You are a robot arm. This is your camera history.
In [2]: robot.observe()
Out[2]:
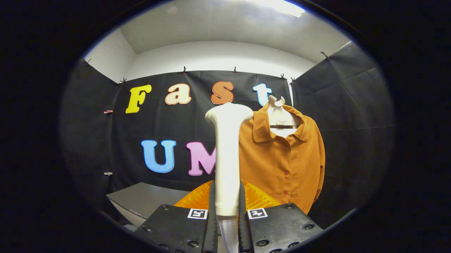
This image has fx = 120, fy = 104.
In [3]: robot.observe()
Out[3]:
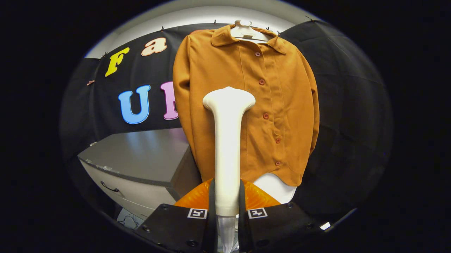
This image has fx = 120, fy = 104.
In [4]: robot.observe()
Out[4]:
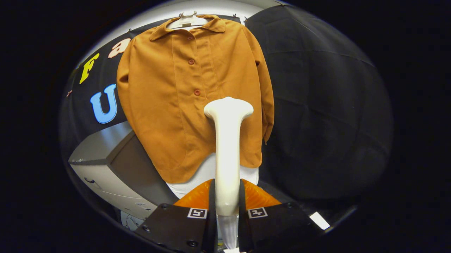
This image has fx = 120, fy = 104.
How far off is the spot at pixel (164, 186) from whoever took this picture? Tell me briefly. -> 0.337m.
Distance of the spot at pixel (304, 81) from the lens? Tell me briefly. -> Close to 0.458m.
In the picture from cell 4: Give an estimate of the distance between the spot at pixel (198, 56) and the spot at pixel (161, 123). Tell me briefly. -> 0.214m
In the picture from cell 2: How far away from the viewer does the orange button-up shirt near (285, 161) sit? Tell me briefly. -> 0.356m from the camera.
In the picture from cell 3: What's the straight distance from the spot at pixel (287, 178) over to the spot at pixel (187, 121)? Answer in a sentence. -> The distance is about 0.380m.
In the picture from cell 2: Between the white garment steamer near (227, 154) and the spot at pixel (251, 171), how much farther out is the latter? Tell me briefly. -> About 0.214m.
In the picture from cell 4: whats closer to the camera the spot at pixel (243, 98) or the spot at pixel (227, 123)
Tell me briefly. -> The spot at pixel (227, 123).
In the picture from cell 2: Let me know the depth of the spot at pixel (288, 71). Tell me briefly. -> About 1.185m.
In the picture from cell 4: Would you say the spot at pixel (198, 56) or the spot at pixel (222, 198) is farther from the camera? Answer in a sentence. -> That would be the spot at pixel (198, 56).
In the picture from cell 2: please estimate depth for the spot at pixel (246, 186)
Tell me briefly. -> Roughly 0.116m from the viewpoint.
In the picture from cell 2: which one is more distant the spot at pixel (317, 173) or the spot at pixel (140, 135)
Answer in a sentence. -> The farther one is the spot at pixel (140, 135).
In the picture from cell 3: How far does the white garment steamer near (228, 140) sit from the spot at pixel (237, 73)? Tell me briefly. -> Somewhere around 0.218m.
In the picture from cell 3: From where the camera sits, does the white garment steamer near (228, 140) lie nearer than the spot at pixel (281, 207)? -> no
